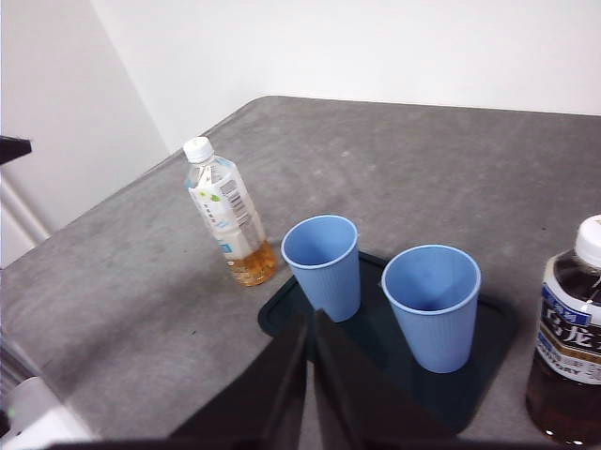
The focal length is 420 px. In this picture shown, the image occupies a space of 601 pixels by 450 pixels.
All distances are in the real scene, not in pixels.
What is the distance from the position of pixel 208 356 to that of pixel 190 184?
20.6 cm

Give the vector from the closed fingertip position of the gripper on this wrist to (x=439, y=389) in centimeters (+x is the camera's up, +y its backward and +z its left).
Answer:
(-12.8, -27.9, -12.4)

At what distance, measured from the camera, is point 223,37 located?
1036mm

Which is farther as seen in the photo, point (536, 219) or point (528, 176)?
point (528, 176)

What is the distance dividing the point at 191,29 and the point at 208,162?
2.523 ft

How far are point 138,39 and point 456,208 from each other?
1090 millimetres

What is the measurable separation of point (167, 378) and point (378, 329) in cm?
25.2

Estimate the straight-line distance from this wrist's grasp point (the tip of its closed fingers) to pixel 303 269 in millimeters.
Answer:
302

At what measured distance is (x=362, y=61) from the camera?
0.859m

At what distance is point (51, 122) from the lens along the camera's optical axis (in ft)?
3.999

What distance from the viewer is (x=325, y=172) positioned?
749mm

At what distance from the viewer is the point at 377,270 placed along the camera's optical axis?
0.538 metres

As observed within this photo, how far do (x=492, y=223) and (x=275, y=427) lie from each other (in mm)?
540

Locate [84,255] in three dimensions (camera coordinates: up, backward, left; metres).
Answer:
(-0.056, -0.742, 0.390)

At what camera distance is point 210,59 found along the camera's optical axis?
3.660 feet

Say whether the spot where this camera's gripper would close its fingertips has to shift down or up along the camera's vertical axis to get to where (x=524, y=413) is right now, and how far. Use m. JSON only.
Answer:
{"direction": "down", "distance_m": 0.138}

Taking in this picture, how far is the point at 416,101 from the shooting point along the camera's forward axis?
0.848 m

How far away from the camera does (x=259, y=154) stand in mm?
862

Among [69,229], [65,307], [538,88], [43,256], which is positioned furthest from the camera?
[69,229]

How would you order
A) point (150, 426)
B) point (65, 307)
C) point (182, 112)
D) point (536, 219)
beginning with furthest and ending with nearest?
point (182, 112)
point (65, 307)
point (536, 219)
point (150, 426)

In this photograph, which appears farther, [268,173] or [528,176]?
[268,173]

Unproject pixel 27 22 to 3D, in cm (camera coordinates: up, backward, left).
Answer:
(53.0, -111.0, 73.8)

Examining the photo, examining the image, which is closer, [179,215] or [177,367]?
[177,367]

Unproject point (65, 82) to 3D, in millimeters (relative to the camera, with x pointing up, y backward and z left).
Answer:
(403, -1215, 693)

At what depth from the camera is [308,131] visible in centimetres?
88.3

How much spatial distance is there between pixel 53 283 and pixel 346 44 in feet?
2.287

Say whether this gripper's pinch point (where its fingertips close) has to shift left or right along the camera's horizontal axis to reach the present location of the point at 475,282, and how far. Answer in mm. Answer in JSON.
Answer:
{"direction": "right", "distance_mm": 140}
